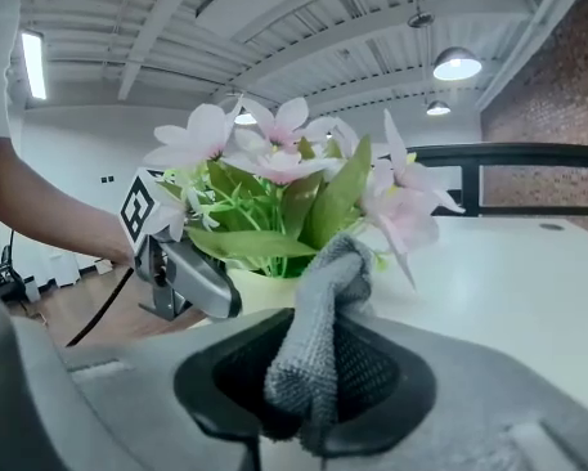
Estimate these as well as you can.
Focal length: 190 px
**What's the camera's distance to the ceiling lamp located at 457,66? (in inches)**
The z-distance from the camera to the ceiling lamp located at 457,66 is 41.8 in.

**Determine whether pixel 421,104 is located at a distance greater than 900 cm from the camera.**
No

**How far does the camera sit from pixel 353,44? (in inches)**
In this image, the depth of pixel 353,44 is roughly 71.1 in.

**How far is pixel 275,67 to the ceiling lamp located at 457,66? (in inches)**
As the crow flies, pixel 275,67 to the ceiling lamp located at 457,66 is 100.3 in.

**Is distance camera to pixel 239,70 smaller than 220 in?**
Yes

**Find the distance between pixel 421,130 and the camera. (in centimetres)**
Pixel 421,130 sits 420.0 cm from the camera.

